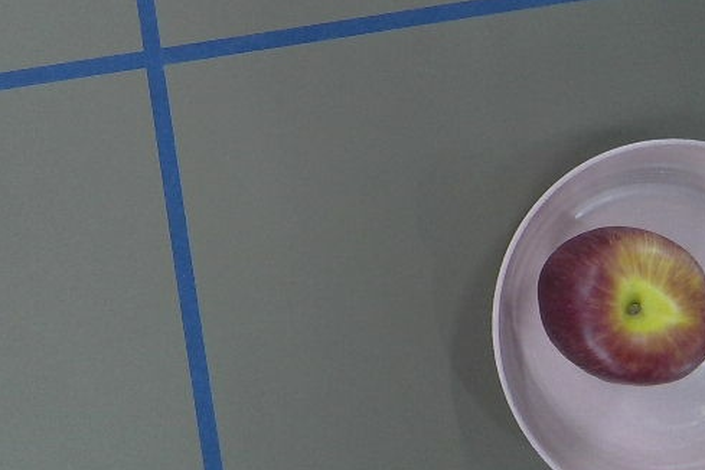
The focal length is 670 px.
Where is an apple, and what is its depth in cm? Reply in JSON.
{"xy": [626, 299], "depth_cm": 30.8}
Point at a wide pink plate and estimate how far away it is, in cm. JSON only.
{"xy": [678, 443], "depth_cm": 36.7}
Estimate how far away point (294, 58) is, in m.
0.39
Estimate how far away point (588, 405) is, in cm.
36.9
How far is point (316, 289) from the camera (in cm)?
37.7
